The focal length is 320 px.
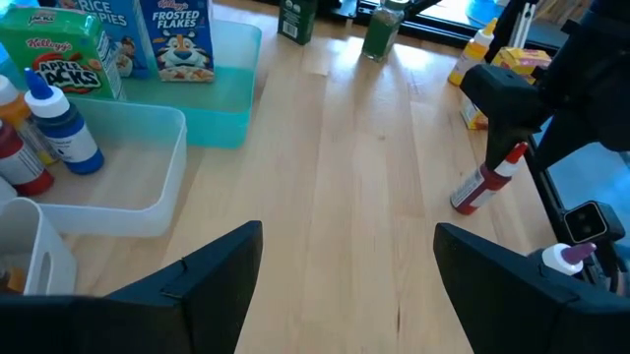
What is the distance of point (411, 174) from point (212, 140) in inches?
10.36

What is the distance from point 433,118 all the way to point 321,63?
0.684 feet

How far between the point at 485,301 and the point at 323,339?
9.77 inches

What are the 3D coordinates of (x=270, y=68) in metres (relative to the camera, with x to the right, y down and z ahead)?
(-0.076, -0.179, 0.509)

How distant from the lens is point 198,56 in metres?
0.422

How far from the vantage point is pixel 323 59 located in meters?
0.548

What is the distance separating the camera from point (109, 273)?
11.49 inches

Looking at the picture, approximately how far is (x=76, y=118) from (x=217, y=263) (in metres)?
0.311

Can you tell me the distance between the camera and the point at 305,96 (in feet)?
1.588

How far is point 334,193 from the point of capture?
39.1 cm

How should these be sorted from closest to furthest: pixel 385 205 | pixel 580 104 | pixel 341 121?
pixel 580 104, pixel 385 205, pixel 341 121

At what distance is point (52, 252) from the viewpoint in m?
0.242

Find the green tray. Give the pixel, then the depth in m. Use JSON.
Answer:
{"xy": [225, 103], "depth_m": 0.444}

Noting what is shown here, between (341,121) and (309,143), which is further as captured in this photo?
(341,121)

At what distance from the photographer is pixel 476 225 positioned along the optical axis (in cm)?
40.3

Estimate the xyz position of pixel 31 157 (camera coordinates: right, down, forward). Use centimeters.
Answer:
(-26.9, -2.1, 29.6)

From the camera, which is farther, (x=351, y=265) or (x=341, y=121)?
(x=341, y=121)

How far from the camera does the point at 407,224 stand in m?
0.384

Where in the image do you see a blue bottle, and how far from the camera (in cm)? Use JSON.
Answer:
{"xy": [60, 133], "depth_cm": 29.1}
